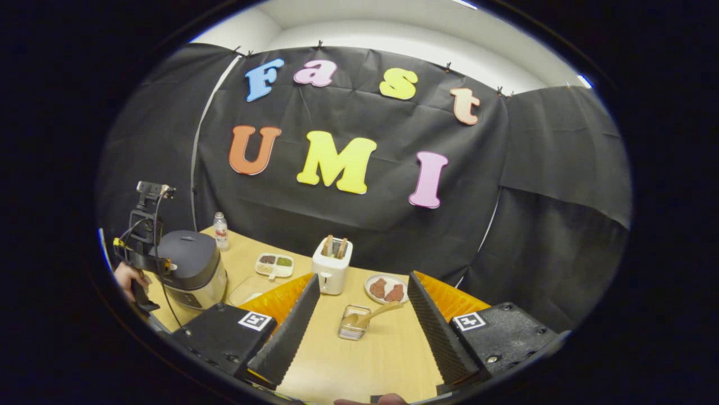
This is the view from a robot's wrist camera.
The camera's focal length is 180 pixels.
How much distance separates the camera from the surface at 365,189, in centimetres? 90.8 centimetres
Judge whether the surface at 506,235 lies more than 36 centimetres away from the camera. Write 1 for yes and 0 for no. 1
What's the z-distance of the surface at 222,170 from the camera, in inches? 32.2 inches
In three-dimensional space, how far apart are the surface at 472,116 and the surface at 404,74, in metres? 0.498 metres
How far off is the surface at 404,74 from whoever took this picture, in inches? 30.7 inches
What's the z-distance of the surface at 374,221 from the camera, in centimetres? 91.7 centimetres
